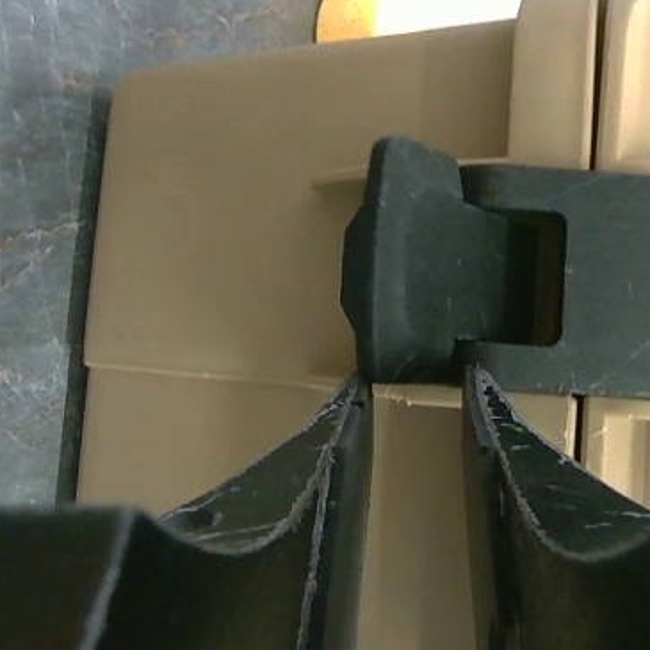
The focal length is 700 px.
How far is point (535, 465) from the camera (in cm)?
9.3
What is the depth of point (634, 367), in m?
0.152
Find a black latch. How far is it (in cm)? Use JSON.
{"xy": [570, 280], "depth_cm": 15.2}
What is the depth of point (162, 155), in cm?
22.9
